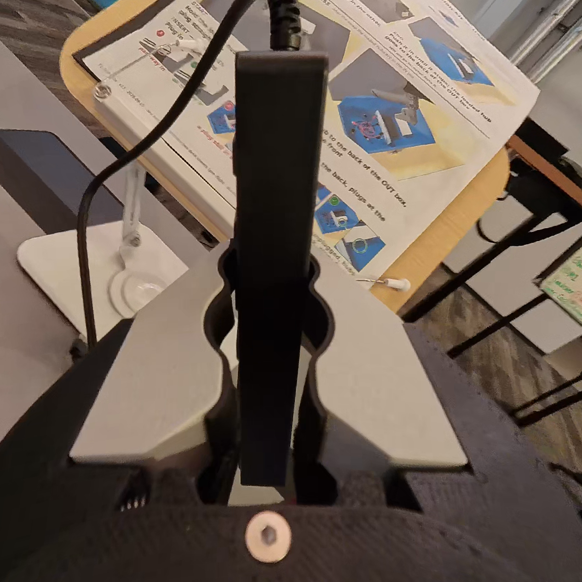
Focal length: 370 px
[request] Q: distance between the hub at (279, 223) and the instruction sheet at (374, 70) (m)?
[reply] Approximately 0.283 metres.
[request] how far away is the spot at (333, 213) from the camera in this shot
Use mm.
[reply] It's roughly 280 millimetres from the lens.
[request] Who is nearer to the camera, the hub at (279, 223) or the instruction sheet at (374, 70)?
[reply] The hub, by the look of it.
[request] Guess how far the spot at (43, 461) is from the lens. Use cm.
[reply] 6.0 centimetres, roughly.
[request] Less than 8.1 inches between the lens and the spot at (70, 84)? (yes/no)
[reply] No.
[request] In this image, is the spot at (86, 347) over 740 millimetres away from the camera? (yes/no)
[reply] No.
